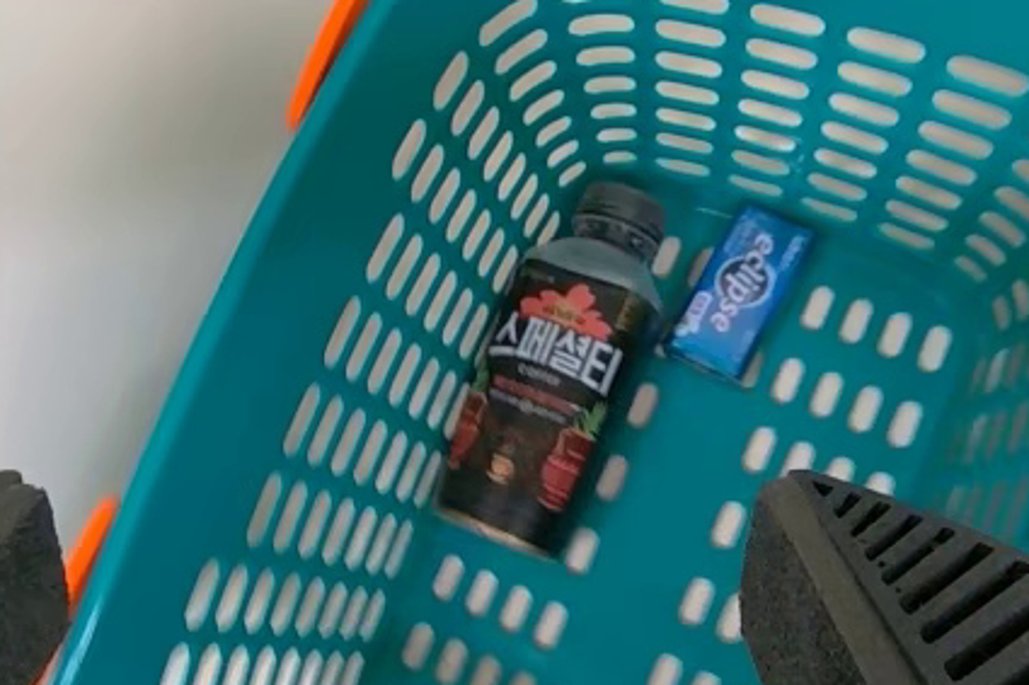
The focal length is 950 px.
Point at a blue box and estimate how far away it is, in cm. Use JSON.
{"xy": [746, 279], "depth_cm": 42.9}
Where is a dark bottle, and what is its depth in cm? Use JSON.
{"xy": [579, 308], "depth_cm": 39.6}
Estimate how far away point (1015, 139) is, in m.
0.324
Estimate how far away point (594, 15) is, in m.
0.345
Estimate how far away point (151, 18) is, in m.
0.376
